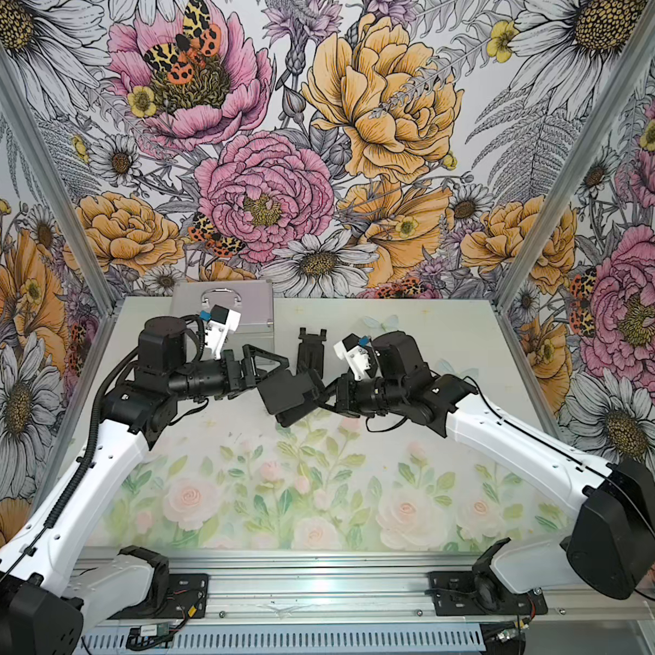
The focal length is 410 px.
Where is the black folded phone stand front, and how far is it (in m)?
(311, 353), 1.029 m
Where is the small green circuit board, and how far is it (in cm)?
(159, 632), 71.5 cm
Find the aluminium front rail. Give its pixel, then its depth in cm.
(107, 582), 55.0 cm
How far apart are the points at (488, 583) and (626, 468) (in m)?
0.332
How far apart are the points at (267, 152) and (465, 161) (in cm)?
45.3
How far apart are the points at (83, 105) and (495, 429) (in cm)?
96.5
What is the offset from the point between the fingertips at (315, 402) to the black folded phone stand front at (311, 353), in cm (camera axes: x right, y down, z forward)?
0.5, -8.5, 24.2
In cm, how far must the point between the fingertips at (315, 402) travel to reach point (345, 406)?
11.0
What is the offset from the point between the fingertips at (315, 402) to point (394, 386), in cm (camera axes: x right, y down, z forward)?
12.0, -4.3, -11.7
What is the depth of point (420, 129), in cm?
90.1
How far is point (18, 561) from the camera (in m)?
0.400
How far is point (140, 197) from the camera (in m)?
1.012
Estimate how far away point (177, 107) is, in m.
0.861
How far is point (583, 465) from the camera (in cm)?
46.0
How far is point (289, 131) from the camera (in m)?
0.900
